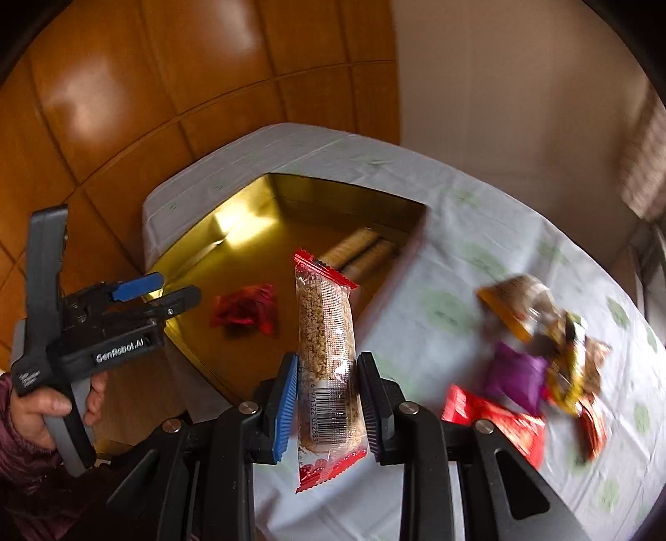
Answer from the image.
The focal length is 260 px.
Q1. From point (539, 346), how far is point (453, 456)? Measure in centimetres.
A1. 22.2 cm

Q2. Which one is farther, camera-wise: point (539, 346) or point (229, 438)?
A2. Point (539, 346).

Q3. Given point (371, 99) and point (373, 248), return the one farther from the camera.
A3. Point (371, 99) is deeper.

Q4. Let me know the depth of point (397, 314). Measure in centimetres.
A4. Around 24.5 cm.

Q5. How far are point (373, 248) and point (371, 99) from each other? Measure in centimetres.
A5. My estimate is 116.8 cm.

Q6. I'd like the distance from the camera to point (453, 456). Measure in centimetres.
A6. That's 6.3 cm.

